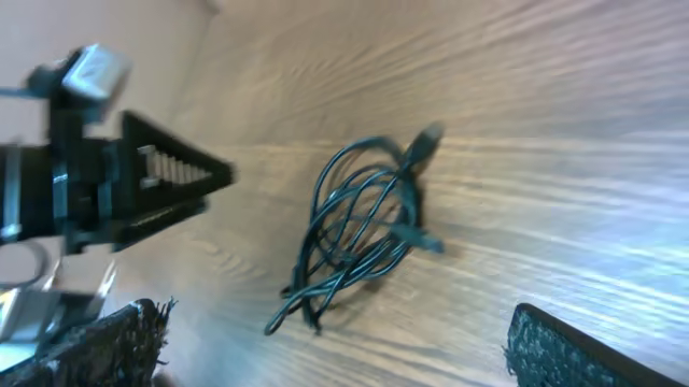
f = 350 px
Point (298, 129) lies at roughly 46.0cm from the camera.
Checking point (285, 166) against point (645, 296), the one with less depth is point (645, 296).
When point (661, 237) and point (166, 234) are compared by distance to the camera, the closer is point (661, 237).
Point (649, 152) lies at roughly 20.0cm from the camera.
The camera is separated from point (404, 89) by 35.1cm.
